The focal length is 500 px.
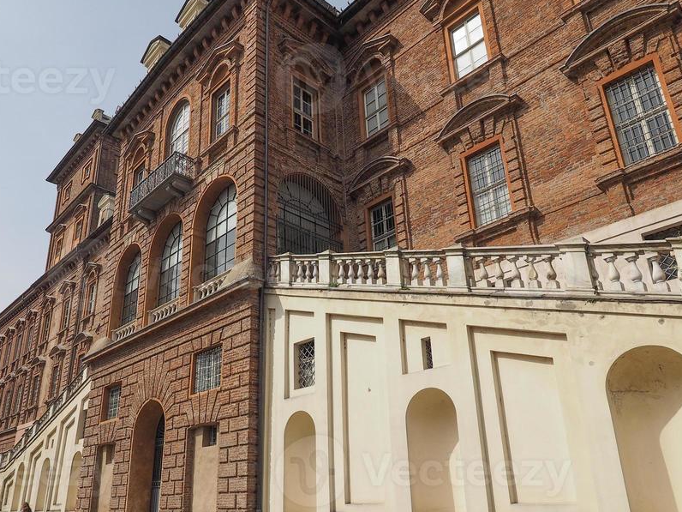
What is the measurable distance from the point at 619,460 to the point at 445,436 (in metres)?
3.19

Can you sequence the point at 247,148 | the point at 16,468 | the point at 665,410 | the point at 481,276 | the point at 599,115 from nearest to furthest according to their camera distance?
1. the point at 665,410
2. the point at 481,276
3. the point at 599,115
4. the point at 247,148
5. the point at 16,468

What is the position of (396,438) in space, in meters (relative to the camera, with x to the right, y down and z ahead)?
(1.10, 3.74, 10.05)

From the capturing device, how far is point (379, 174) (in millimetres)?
17573

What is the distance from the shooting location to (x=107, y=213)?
108ft

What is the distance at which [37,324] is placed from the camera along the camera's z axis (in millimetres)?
35215

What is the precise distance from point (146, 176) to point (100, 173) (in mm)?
16171

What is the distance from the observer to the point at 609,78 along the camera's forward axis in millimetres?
13195

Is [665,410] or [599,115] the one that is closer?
[665,410]

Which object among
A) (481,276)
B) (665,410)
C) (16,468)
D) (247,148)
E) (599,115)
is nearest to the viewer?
(665,410)

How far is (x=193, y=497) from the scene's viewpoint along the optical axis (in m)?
13.3

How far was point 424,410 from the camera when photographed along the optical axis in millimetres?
10298

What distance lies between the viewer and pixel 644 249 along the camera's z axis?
341 inches

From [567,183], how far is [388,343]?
249 inches

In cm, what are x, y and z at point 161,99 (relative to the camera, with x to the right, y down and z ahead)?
(-811, -695, 2262)

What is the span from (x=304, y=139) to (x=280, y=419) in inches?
393

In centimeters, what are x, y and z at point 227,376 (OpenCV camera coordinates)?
(-315, 332, 1336)

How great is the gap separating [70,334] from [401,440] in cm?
2738

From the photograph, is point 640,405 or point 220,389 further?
point 220,389

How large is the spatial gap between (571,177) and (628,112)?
185 centimetres

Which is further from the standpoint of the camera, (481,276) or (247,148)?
(247,148)

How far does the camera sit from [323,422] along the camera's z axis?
1128cm

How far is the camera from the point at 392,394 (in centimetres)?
1034
